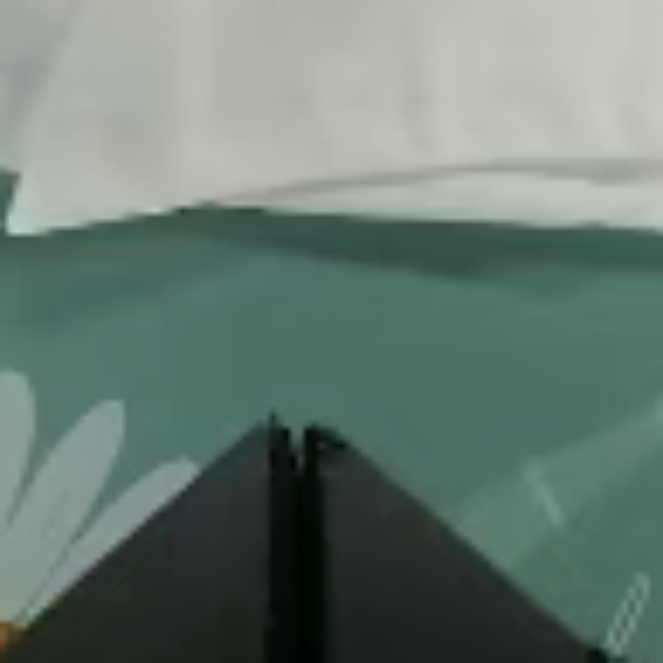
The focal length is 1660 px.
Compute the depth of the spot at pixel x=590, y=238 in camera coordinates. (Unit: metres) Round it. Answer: It's roughly 0.36 metres from the lens.
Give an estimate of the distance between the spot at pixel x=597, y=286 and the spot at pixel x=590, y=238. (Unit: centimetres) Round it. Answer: 1 centimetre or so.
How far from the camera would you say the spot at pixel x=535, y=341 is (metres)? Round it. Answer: The camera is 0.36 metres from the spot at pixel x=535, y=341.
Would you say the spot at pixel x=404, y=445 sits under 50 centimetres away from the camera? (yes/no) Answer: Yes.
